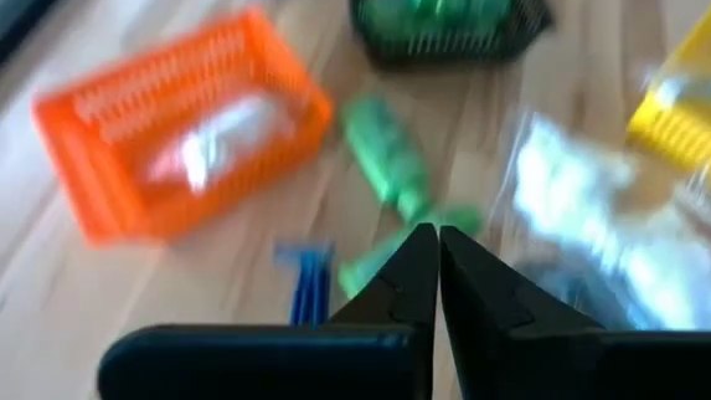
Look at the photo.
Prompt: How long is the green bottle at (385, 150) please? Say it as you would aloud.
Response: Ten centimetres.

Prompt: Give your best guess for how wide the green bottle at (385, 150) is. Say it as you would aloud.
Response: Four centimetres.

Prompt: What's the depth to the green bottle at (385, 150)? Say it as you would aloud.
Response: Twenty-eight centimetres.

